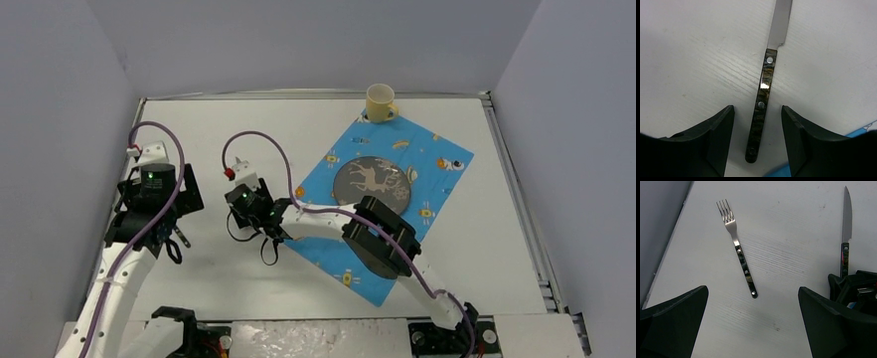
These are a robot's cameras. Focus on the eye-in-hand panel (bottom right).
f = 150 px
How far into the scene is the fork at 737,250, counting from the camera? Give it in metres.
0.317 m

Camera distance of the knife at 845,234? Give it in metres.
0.314 m

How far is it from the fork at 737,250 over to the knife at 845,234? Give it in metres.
0.226 m

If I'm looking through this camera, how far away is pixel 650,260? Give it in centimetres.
34.1 cm

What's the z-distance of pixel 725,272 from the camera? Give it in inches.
12.9 in

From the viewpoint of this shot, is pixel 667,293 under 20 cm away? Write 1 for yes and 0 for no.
0

